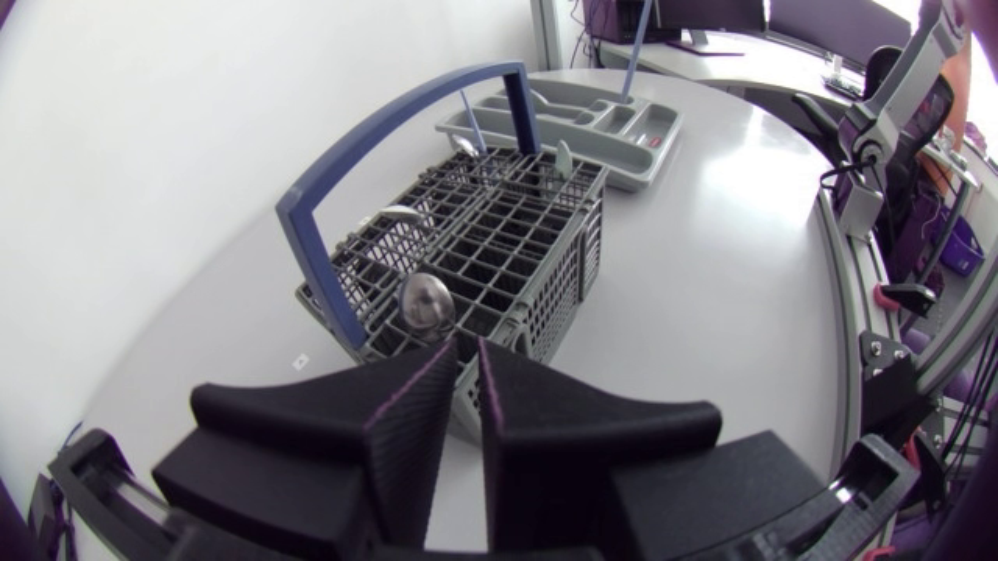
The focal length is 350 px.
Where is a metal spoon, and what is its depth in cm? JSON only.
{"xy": [424, 295], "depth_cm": 16.6}
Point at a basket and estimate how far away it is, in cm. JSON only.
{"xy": [504, 239], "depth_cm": 23.2}
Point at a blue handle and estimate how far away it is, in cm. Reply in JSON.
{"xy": [334, 164], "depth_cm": 14.3}
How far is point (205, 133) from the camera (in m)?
0.449
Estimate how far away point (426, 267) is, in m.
0.219
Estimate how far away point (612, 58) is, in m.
1.246
